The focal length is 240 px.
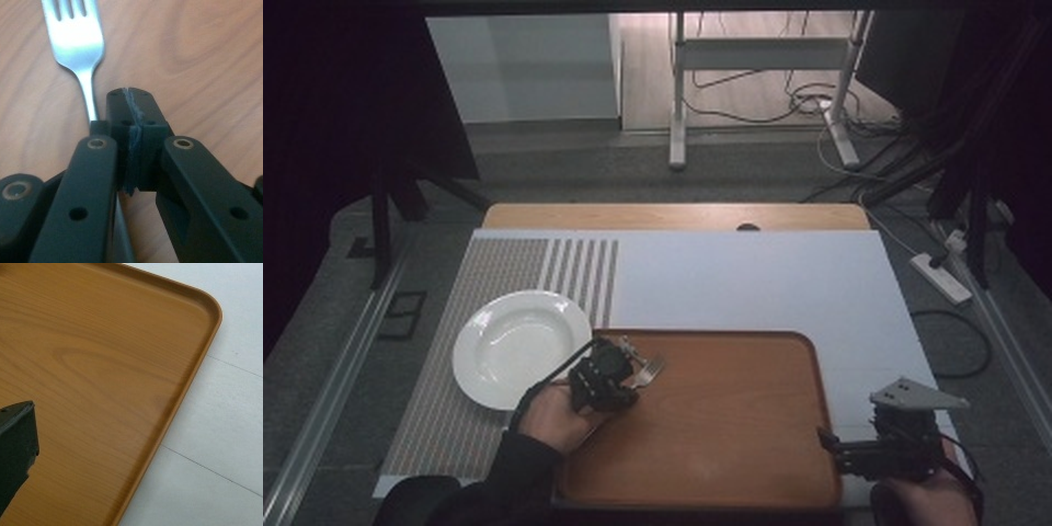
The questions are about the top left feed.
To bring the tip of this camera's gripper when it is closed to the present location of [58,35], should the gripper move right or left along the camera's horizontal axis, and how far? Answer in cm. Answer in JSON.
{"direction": "left", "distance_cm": 2.8}

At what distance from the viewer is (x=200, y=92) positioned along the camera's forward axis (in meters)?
0.12

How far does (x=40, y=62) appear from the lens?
0.10 m

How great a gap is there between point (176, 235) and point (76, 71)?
77 mm

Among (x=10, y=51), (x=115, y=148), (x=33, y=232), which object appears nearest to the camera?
(x=33, y=232)

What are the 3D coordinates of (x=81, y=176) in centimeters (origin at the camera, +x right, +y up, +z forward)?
(-1.4, -1.2, 6.4)

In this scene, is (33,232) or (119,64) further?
(119,64)

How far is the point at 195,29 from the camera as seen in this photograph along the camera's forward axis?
0.12 metres

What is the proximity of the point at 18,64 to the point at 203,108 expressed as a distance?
0.291ft

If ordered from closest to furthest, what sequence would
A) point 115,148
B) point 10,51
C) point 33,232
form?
point 33,232 → point 115,148 → point 10,51

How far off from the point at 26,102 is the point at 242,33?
109 mm

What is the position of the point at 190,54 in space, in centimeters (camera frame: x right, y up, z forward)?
(2.8, 3.7, 11.6)

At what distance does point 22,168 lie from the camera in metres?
0.10

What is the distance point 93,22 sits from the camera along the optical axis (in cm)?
10.8

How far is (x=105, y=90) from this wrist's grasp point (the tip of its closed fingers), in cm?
1.6

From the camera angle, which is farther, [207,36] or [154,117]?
[207,36]

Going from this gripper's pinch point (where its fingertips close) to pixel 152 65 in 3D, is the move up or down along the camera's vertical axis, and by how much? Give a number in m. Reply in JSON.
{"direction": "up", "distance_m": 0.027}

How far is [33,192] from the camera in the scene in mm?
61

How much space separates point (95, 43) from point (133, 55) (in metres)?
0.02

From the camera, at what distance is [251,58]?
0.12 metres

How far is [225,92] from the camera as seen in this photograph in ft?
0.39

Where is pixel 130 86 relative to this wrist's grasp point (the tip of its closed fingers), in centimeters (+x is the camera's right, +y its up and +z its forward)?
(0.4, 1.6, 0.3)

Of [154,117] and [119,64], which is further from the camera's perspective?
[119,64]

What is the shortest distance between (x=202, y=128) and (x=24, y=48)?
91 millimetres

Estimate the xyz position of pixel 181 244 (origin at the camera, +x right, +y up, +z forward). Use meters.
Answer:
(0.015, -0.034, 0.072)

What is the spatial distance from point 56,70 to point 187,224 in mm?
82

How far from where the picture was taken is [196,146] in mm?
81
